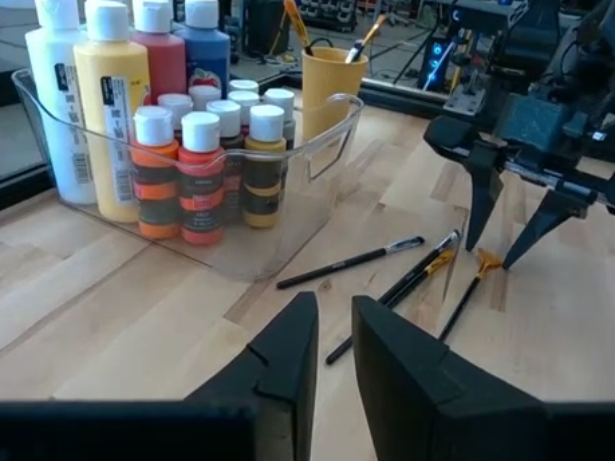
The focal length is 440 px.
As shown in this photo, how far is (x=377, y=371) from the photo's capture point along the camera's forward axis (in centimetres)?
8.3

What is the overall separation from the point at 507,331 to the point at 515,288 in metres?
0.057

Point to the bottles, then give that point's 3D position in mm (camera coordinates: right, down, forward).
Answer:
[178, 160], at (-97, -53, 325)

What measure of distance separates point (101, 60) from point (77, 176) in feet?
0.371

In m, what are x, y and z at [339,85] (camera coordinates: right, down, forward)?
(0.039, -0.176, 0.528)

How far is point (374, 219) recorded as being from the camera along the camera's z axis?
0.429 meters

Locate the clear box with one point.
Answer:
(306, 165)

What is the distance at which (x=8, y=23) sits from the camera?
3817mm

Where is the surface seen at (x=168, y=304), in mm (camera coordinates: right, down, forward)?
(-94, 50, 288)

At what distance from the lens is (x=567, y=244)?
42.8 centimetres

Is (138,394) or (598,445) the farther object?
(138,394)

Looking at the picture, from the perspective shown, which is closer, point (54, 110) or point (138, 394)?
point (138, 394)

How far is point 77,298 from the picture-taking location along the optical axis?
28.7 centimetres

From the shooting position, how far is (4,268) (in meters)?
0.306

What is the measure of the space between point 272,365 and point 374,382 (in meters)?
0.027

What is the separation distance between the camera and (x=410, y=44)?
12.209 feet

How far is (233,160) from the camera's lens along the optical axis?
0.323 m

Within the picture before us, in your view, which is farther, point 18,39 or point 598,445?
point 18,39

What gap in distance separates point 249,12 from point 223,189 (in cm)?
364.7
